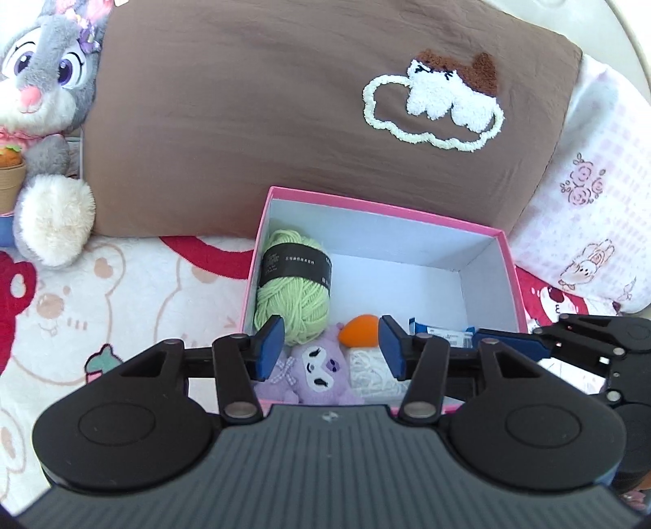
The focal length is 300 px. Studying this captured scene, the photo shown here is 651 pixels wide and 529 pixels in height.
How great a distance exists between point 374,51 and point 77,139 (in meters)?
0.400

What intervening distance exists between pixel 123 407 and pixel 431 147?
0.324 m

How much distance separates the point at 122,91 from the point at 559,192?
0.597 metres

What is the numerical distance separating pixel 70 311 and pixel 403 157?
0.436 meters

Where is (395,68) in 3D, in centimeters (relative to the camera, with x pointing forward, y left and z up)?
(25.9, -6.8, 18.2)

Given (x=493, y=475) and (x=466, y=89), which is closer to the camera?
(x=493, y=475)

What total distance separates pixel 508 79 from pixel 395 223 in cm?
21.4

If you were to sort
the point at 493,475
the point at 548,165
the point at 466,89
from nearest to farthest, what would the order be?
the point at 493,475
the point at 466,89
the point at 548,165

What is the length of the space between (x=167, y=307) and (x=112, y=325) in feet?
0.248

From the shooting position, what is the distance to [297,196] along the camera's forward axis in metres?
0.310

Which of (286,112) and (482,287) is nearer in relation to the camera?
(286,112)

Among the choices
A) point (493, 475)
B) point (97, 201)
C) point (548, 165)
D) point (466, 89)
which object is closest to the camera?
point (493, 475)

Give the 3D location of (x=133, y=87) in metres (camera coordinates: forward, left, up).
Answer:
(0.260, 0.224, 0.189)

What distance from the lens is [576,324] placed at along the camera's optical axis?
0.478 feet

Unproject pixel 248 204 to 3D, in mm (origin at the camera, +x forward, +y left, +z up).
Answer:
(327, 88, 52)

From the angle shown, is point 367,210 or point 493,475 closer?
point 493,475

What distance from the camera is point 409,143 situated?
295 mm

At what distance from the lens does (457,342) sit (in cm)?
32.3

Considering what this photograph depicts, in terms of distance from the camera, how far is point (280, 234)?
1.079 ft

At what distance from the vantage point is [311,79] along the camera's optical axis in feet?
0.879

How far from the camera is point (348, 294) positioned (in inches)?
14.61

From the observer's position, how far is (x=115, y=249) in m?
0.332

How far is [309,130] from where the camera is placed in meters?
0.289
